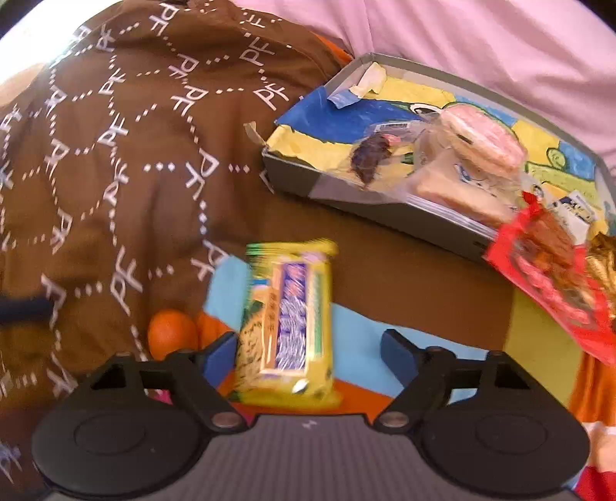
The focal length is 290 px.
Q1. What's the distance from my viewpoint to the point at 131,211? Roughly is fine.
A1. 15 centimetres.

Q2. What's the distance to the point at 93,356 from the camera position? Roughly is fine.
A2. 13 centimetres.

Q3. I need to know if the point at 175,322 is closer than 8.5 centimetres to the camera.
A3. Nope.

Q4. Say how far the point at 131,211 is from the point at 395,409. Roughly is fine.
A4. 17 centimetres.

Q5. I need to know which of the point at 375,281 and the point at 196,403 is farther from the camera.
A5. The point at 375,281.

